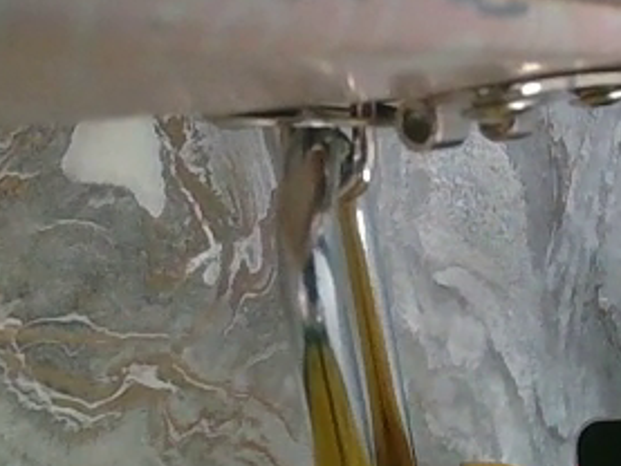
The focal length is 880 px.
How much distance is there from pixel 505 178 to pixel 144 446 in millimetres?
155

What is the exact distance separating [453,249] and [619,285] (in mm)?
157

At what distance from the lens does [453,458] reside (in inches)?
9.40

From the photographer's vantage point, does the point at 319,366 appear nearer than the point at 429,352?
Yes

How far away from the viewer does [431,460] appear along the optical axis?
229mm

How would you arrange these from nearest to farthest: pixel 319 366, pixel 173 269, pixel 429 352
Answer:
pixel 319 366, pixel 173 269, pixel 429 352

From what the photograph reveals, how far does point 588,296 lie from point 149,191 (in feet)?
0.75

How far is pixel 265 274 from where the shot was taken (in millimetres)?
173

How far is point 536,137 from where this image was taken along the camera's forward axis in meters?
0.29

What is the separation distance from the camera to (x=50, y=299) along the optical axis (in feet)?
0.43

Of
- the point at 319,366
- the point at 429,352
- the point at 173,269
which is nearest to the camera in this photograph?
the point at 319,366

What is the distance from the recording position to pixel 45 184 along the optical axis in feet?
0.43

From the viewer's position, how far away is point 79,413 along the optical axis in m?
0.14

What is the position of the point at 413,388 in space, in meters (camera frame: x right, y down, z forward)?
(0.026, 0.039, 0.220)

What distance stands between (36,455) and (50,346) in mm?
16

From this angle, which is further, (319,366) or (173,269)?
(173,269)

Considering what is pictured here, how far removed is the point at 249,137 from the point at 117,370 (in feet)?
0.17

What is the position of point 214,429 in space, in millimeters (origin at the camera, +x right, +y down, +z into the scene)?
(-17, 35, 162)

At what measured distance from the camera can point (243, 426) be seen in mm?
168

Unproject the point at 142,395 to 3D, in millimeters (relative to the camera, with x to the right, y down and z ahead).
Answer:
(-27, 26, 147)

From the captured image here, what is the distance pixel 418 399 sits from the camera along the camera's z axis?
0.22 meters
